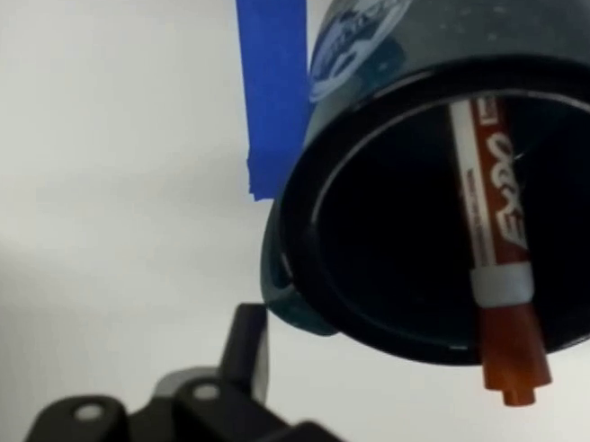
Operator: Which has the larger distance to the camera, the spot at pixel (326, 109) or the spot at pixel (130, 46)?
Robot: the spot at pixel (130, 46)
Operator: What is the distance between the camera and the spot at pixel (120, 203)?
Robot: 11.5 inches
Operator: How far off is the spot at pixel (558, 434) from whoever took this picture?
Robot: 15.6 inches
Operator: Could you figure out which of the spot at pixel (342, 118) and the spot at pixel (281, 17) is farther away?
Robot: the spot at pixel (281, 17)
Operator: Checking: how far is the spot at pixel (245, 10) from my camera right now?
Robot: 9.0 inches
